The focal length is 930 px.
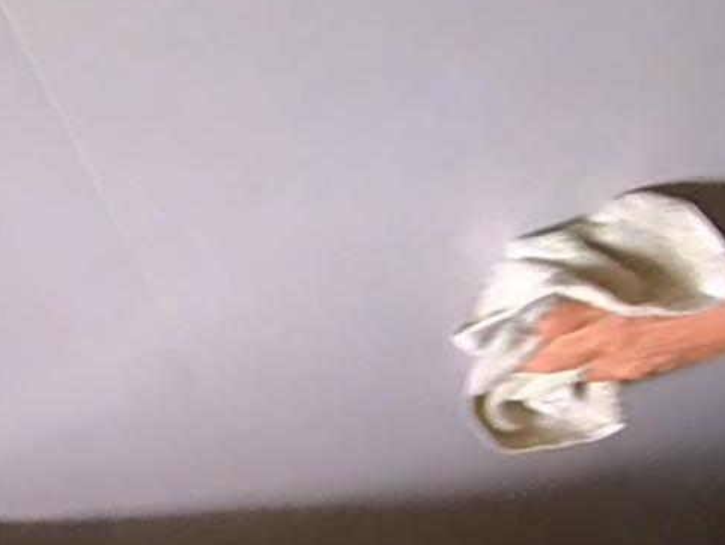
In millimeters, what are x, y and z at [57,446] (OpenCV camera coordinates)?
(-179, 106, 595)

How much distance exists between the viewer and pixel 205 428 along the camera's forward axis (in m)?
0.602

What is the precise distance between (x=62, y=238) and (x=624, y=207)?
27.1 cm

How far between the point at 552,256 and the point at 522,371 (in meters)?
0.101

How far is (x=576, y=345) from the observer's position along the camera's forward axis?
0.517 m

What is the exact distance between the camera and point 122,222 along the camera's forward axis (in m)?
0.437

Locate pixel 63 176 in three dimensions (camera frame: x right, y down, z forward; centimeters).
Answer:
(-11.8, -3.8, 41.0)

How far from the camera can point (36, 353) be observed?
52.3cm

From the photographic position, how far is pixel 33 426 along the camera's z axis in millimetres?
580

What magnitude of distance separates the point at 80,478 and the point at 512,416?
10.78 inches

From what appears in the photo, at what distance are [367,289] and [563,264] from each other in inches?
4.54

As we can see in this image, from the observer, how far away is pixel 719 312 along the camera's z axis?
0.476m

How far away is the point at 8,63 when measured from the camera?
36.5 cm

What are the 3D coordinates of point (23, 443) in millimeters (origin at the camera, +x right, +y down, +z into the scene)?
(-196, 102, 587)

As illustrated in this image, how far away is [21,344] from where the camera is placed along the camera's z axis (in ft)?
1.685

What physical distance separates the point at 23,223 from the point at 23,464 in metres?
0.226

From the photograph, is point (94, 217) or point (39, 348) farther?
point (39, 348)

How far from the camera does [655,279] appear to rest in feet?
1.573

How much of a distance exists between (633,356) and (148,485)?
33.0cm

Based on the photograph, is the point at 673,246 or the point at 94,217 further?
the point at 673,246
